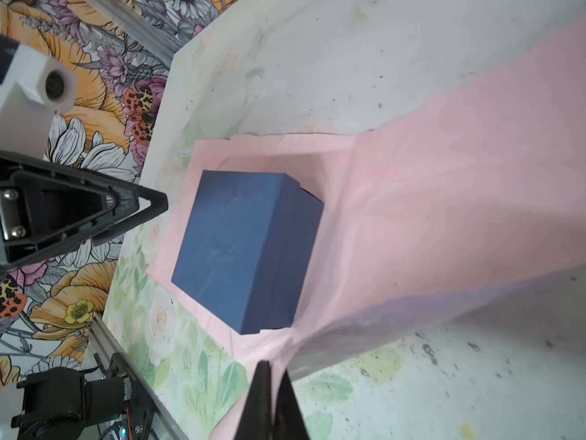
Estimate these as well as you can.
Does pixel [341, 414] lie farther from the camera than pixel [533, 263]? True or false?
Answer: true
Tell me the distance from the viewpoint to pixel [181, 317]. Measure in cm.
Answer: 37.1 cm
How far away from the viewer does pixel [520, 397] sit, in cm?
Answer: 15.2 cm
Distance of pixel [204, 137] from the lens, in cm?
Answer: 46.5 cm
how far away is pixel [113, 278] from the camera in this shot
Measure in cm.
Answer: 58.4 cm
Compute the depth of pixel [461, 192] in camera coordinates. Measure in cm.
Answer: 19.8 cm
